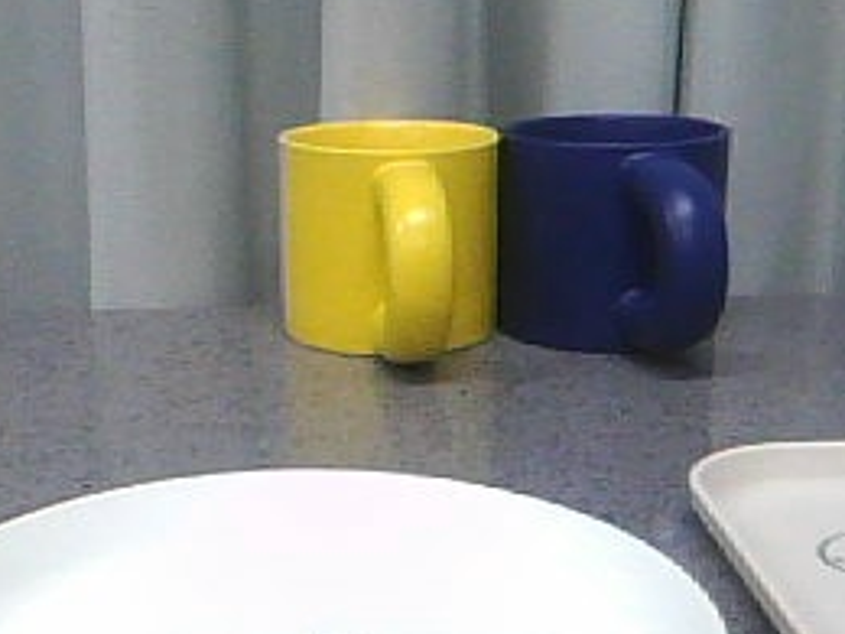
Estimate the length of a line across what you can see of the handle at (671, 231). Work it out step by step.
Physical size ≈ 7.1 cm
Edges: (671, 157), (671, 352)
Size in pixels = 352 - 157 = 195 px
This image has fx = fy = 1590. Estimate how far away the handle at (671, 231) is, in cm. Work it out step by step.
Distance from the camera = focal length · physical size / size in pixels = 1590 · 7.1 / 195 = 57.9 cm
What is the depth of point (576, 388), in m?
0.575
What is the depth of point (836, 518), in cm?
44.2
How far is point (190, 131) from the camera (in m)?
0.689
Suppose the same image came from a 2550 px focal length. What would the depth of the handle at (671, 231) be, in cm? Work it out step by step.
Distance from the camera = focal length · physical size / size in pixels = 2550 · 7.1 / 195 = 92.8 cm
